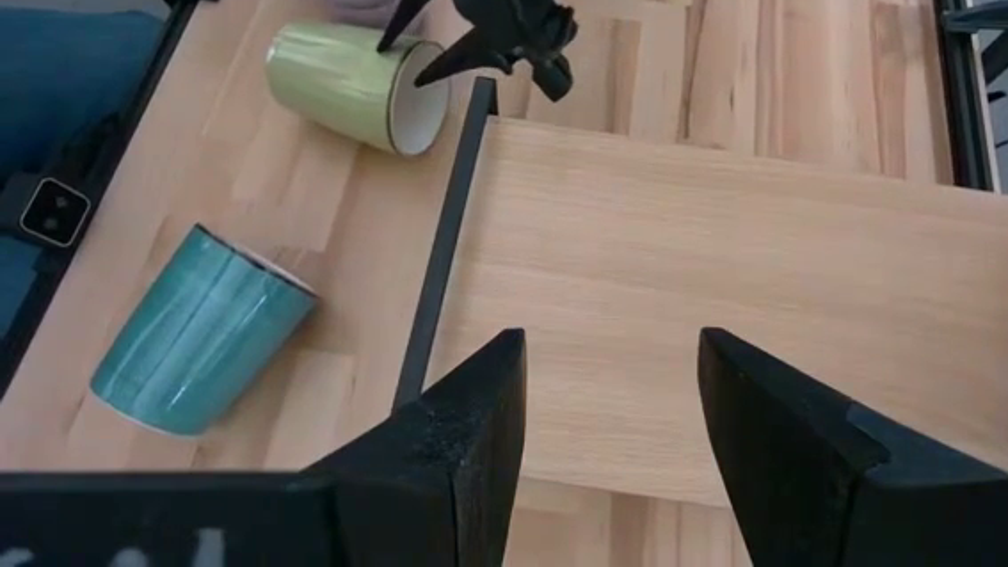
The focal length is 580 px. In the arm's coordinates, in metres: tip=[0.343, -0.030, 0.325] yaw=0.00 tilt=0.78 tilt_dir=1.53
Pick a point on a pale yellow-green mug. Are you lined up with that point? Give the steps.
Pale yellow-green mug: at (342, 84)
Where the gripper would land, going straight down: (573, 445)
Gap right in the picture ≈ -0.170 m
Gap up in the picture ≈ 0.261 m
Picture right, in the arm's axes = (cos(yaw), sin(yaw)) = (cos(0.00), sin(0.00)) = (1.000, 0.000)
Picture up, in the arm's axes = (-sin(yaw), cos(yaw)) = (0.000, 1.000)
Move = gap right × picture right + gap up × picture up = -0.170 × (1.000, 0.000) + 0.261 × (0.000, 1.000) = (-0.170, 0.261) m
Target = tip + move = (0.343, -0.030) + (-0.170, 0.261) = (0.173, 0.231) m
Distance to move = √((-0.170)² + 0.261²) = 0.311 m
Lined up (within 0.02 m)? 0.311 ≥ 0.02, so no
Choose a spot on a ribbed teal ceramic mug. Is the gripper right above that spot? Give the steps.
Ribbed teal ceramic mug: at (223, 308)
Where the gripper would land, going straight down: (573, 445)
Gap right in the picture ≈ -0.215 m
Gap up in the picture ≈ 0.084 m
Picture right, in the arm's axes = (cos(yaw), sin(yaw)) = (cos(0.00), sin(0.00)) = (1.000, 0.000)
Picture up, in the arm's axes = (-sin(yaw), cos(yaw)) = (0.000, 1.000)
Move = gap right × picture right + gap up × picture up = -0.215 × (1.000, 0.000) + 0.084 × (0.000, 1.000) = (-0.215, 0.084) m
Target = tip + move = (0.343, -0.030) + (-0.215, 0.084) = (0.128, 0.054) m
Distance to move = √((-0.215)² + 0.084²) = 0.231 m
Lined up (within 0.02 m)? 0.231 ≥ 0.02, so no
